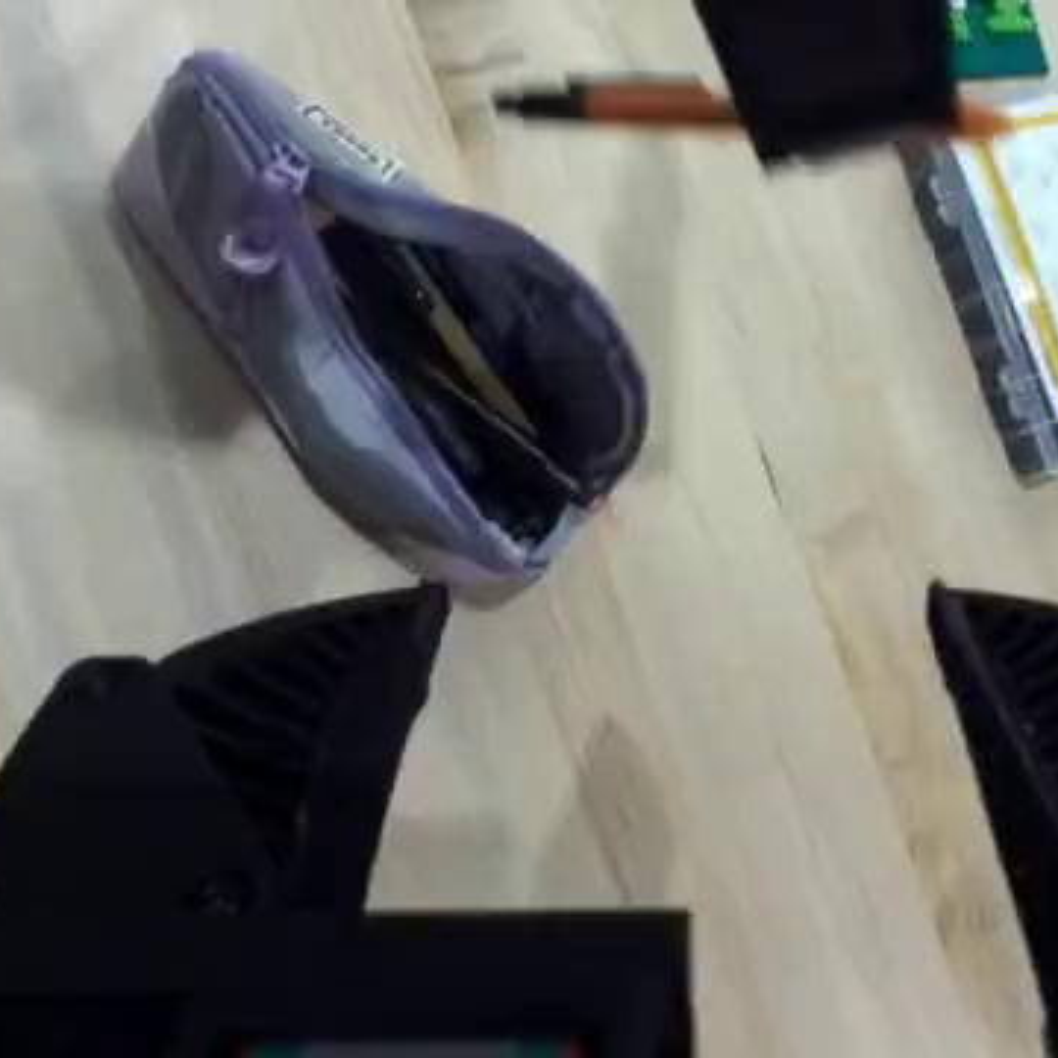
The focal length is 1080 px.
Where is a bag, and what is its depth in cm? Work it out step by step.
Location: (424, 348)
Edge pixels: (136, 135), (593, 500)
Size in the image = sqrt((593 - 136)^2 + (500 - 135)^2) = 585 px
True size ≈ 21.2 cm
Depth = focal length * true size / size in the image = 1080 * 21.2 / 585 = 39.1 cm
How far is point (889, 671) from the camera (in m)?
0.51
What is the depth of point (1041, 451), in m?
0.54
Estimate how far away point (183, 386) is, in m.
0.41
